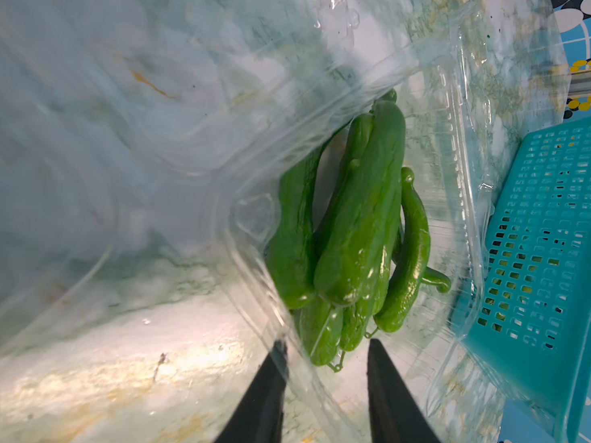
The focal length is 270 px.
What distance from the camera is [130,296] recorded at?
11.2 cm

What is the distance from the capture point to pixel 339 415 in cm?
20.0

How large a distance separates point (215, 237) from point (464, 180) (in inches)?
9.78

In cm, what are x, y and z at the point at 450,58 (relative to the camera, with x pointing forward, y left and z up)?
(20.7, -13.0, 12.8)

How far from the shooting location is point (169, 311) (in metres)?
0.12

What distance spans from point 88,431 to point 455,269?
0.30m

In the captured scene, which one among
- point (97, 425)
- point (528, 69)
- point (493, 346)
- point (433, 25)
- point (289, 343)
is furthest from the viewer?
point (528, 69)

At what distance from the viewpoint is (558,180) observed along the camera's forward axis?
267mm

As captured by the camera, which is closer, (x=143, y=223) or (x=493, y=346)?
(x=143, y=223)

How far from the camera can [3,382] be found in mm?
98

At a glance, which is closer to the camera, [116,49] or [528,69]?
[116,49]

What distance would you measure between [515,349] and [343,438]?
0.16 m

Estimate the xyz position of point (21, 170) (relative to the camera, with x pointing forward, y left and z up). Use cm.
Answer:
(8.9, 8.1, 1.5)

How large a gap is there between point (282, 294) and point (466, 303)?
24.3 centimetres

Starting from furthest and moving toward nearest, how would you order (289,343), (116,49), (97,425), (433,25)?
(433,25) > (289,343) > (97,425) > (116,49)

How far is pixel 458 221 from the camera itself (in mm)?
263

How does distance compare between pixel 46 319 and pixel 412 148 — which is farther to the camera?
pixel 412 148

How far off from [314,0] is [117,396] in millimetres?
185

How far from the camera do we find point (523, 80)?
311mm

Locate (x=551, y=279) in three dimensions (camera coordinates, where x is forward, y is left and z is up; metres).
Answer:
(0.225, -0.230, -0.049)

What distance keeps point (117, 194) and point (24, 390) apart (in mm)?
65

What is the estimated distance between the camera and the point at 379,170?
4.99 inches

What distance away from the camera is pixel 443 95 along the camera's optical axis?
211 millimetres
